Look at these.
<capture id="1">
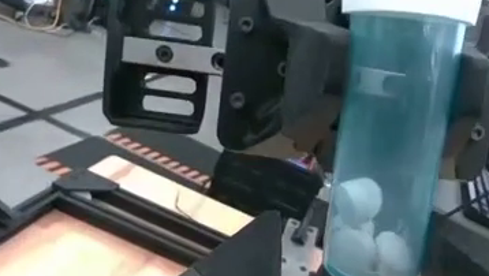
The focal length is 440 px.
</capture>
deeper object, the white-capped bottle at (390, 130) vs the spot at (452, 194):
The spot at (452, 194).
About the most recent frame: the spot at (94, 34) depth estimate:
4.338m.
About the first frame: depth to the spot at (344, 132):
0.088m.
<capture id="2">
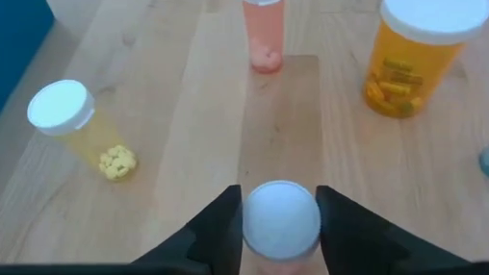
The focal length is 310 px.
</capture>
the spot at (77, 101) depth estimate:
0.136m.
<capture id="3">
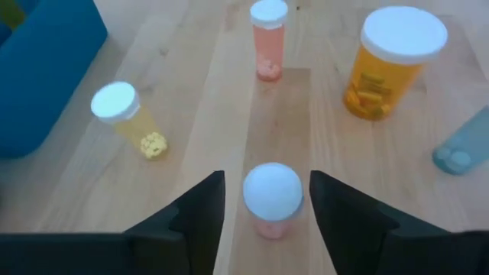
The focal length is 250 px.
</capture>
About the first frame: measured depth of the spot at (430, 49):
0.078m.
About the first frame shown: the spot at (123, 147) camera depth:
2.578m.
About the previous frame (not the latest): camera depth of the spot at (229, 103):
0.205m.
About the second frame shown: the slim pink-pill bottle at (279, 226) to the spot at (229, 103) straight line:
0.121m.
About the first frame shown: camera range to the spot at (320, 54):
0.088m.
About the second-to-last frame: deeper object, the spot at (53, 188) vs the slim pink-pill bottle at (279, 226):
The spot at (53, 188).
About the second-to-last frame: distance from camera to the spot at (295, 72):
0.213m.
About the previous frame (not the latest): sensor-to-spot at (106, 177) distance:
0.184m.
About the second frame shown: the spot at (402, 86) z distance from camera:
0.166m.
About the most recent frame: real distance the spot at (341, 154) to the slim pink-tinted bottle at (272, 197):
0.095m.
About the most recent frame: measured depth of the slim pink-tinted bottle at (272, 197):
0.105m.
